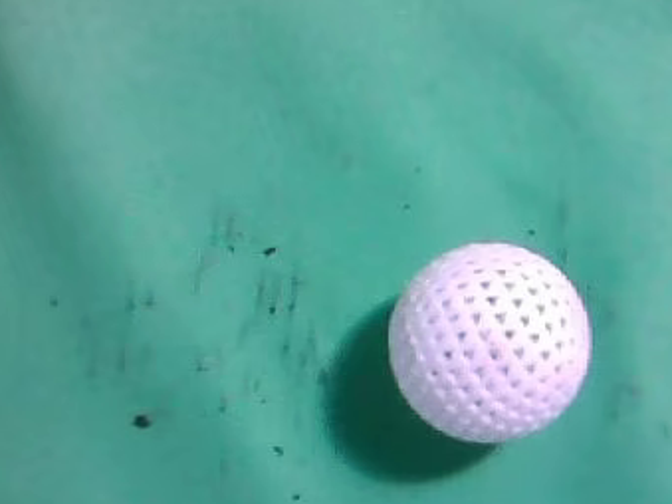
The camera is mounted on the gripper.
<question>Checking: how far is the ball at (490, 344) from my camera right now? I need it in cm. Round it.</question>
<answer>Close to 18 cm.</answer>
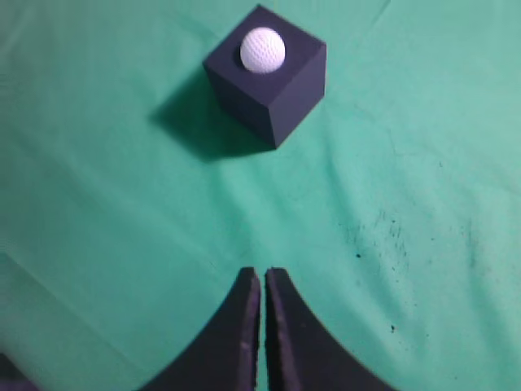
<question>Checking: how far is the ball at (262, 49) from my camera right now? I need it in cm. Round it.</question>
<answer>Close to 35 cm.</answer>
